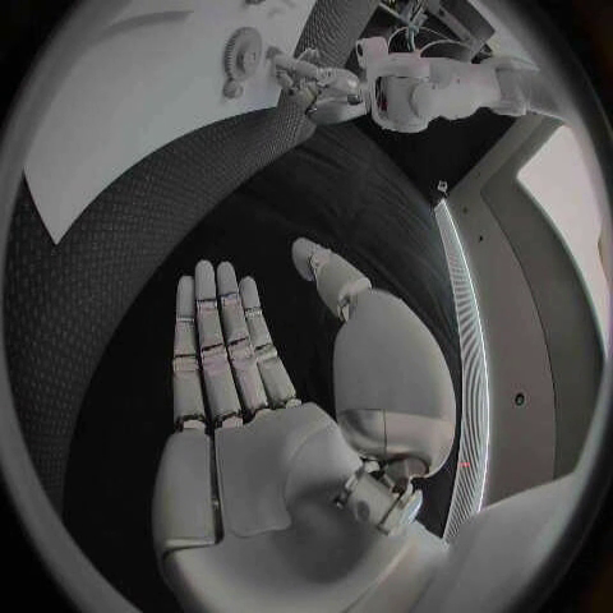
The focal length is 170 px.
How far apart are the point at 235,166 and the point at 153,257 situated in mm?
209

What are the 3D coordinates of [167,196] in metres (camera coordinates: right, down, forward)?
(-0.178, -0.117, 0.170)

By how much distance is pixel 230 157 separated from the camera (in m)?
0.257

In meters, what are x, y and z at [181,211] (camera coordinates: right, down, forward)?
(-0.188, -0.119, 0.216)

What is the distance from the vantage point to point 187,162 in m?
0.170

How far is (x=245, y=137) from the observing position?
0.258 metres

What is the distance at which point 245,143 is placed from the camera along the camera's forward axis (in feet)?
0.888

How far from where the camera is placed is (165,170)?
0.143 meters

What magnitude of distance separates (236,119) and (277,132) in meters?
0.196

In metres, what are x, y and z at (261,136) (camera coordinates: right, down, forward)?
(-0.089, -0.297, 0.301)

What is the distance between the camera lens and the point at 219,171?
9.89 inches

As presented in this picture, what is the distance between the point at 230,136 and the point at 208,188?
8.2 cm

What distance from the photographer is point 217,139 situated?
197 mm

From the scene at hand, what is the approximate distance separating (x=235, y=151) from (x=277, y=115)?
0.143 m

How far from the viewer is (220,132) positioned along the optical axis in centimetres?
19.1

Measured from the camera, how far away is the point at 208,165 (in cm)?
21.6
